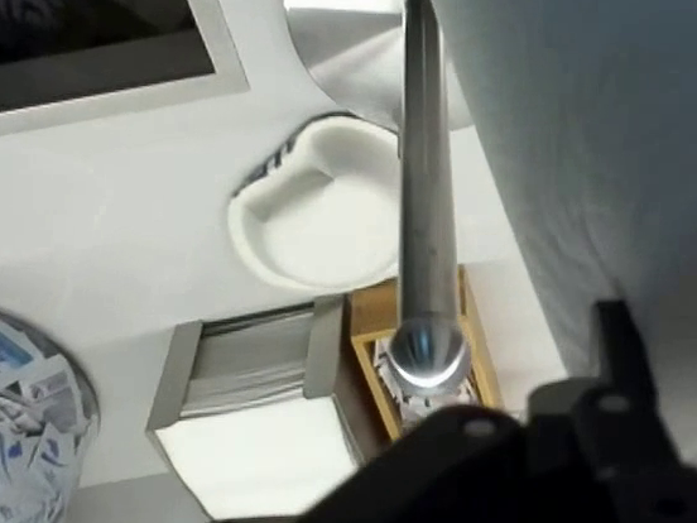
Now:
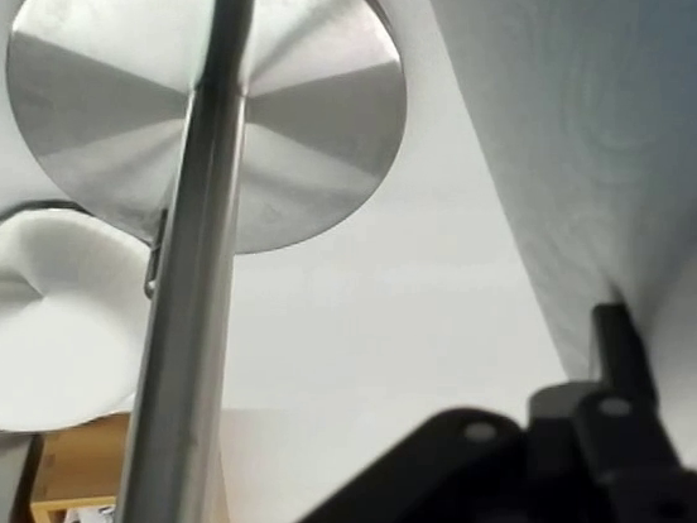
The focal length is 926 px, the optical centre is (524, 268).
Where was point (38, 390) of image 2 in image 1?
[342, 254]
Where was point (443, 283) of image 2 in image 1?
hidden
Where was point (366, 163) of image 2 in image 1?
hidden
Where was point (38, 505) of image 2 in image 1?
[355, 339]
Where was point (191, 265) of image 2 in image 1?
[421, 101]
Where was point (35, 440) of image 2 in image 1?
[346, 299]
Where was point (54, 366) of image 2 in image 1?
[350, 232]
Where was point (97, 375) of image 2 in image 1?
[378, 237]
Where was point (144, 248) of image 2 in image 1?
[393, 137]
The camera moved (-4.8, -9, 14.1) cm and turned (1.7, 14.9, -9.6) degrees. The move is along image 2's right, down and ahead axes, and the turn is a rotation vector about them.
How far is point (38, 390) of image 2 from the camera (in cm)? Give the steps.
Match in image 1: (342, 254)
Lens distortion: small
Corrected for the turn = (342, 254) rotated by (-1.7, -14.9, 9.6) degrees = (77, 227)
Shift in y = 227 - 390 = -163 px
Pixels from centre = 227 - 268 = -41 px
Depth = (focal length * move down - pixels from centre * move ahead) / shift = (926 * (-9) - (-41) * 14.1) / (-163) = (-8334 - (-578.1)) / (-163) = -7755.9 / (-163) = 47.6 cm
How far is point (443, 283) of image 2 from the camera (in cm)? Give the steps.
Match in image 1: hidden, so can't triangulate
Depth ~ 52.7 cm
